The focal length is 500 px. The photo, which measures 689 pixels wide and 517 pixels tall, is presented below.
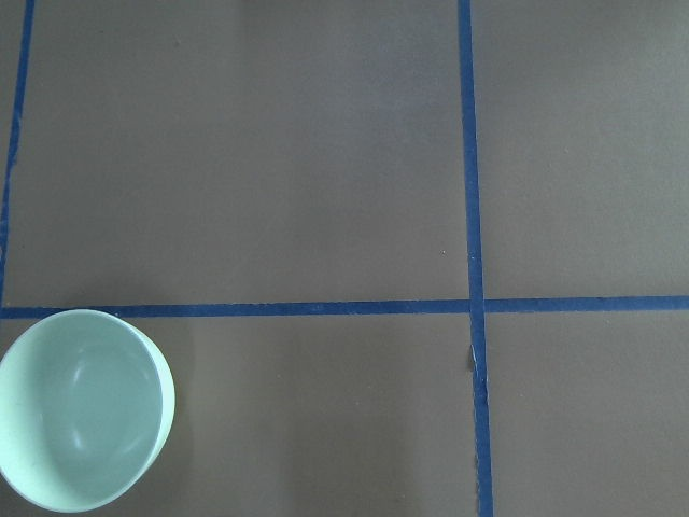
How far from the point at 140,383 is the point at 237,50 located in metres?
0.290

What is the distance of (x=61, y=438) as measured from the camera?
15.28 inches

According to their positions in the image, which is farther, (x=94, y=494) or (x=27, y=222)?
(x=27, y=222)

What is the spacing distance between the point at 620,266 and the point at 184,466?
14.21 inches

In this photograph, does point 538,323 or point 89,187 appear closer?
point 538,323

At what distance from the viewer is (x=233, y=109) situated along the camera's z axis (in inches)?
16.62

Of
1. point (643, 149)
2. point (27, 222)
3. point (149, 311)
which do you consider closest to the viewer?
point (643, 149)

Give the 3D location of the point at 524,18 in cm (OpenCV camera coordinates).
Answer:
(14.3, -19.1, 39.8)

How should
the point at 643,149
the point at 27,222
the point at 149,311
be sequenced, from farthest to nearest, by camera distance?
1. the point at 27,222
2. the point at 149,311
3. the point at 643,149

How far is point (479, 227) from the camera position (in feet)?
1.244

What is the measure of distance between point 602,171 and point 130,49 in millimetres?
410

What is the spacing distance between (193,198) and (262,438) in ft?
0.660

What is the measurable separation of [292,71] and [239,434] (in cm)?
29.7

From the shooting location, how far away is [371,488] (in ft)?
1.191

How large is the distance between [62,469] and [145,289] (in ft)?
0.482

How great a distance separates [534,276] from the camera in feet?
1.210

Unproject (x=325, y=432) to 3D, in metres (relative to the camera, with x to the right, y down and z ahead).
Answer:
(-0.015, 0.132, 0.373)

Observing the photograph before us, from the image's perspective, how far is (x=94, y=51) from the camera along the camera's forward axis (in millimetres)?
450

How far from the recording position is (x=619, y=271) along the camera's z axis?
0.361 meters

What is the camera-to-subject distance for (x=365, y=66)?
0.411 meters

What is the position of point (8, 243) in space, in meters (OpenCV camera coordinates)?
(-0.296, -0.011, 0.435)

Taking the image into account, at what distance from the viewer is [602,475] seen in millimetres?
344
